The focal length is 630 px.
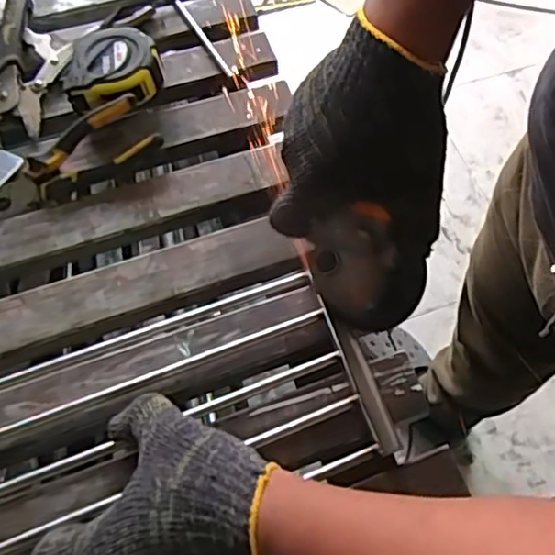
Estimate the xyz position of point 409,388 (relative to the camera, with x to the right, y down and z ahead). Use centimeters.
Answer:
(10.2, 8.0, 49.6)

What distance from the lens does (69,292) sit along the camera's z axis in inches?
21.65

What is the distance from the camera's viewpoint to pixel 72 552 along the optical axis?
414mm

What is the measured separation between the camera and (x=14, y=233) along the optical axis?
577 mm

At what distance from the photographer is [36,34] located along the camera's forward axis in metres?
0.661

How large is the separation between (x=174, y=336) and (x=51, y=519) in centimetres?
14.1

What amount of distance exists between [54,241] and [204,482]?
10.35 inches

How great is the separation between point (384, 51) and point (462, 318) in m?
0.652

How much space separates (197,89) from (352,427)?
1.200 feet

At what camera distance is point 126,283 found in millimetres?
553

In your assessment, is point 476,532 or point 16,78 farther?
point 16,78

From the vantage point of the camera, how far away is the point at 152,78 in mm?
608

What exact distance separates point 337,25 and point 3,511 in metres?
1.657

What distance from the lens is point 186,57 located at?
2.162 ft

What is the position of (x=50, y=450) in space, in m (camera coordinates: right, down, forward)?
(-0.163, 0.120, 0.521)

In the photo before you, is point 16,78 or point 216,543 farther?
point 16,78

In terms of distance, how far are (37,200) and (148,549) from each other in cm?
32.0

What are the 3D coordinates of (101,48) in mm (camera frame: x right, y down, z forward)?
(-169, -224, 602)

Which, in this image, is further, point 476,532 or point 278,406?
point 278,406

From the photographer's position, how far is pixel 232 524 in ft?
1.315

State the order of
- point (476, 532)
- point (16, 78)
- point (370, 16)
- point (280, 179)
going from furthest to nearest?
point (16, 78) > point (280, 179) > point (370, 16) > point (476, 532)

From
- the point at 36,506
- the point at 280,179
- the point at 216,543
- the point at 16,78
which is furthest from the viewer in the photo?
the point at 16,78

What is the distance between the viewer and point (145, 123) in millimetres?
619
